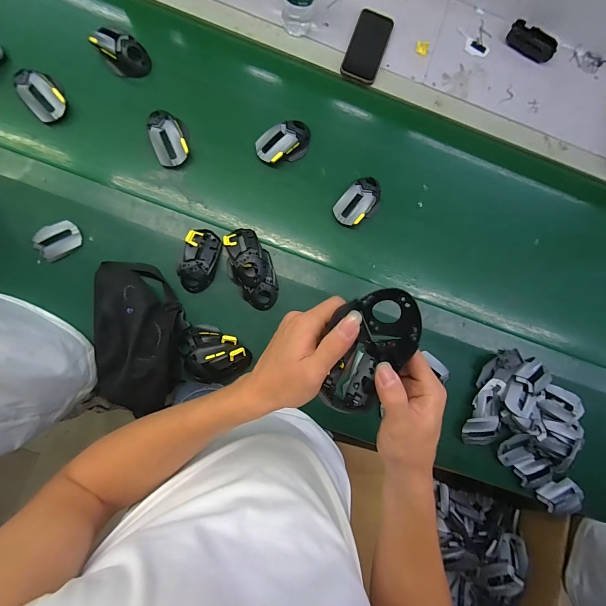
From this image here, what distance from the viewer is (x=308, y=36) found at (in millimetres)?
671

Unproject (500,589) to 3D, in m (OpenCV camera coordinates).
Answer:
(0.429, 0.623, 0.696)

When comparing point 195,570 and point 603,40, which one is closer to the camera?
point 195,570

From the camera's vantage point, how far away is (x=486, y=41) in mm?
702

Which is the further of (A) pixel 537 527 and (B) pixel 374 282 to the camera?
(A) pixel 537 527

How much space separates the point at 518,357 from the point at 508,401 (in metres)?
0.091

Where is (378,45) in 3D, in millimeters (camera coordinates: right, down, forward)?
(158, -542, 674)

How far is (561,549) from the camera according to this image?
660 millimetres

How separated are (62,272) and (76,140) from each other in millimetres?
257

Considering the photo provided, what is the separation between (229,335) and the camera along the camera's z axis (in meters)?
0.600

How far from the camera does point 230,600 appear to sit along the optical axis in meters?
0.212

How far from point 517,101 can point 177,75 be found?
72.5cm

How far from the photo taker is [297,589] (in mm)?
237

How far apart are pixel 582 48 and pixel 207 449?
1087 millimetres

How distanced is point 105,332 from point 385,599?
552mm

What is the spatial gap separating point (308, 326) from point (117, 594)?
0.212 metres

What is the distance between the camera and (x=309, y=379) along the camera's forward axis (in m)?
0.264

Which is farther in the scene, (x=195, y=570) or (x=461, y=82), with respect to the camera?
(x=461, y=82)

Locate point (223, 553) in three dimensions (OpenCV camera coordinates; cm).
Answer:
(-6.1, 19.1, 24.5)

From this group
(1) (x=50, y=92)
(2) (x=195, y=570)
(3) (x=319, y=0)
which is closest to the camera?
(2) (x=195, y=570)

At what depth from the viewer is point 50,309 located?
2.008 feet

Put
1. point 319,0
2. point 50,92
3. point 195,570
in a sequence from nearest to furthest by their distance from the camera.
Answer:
point 195,570 → point 50,92 → point 319,0

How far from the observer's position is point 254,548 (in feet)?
0.855
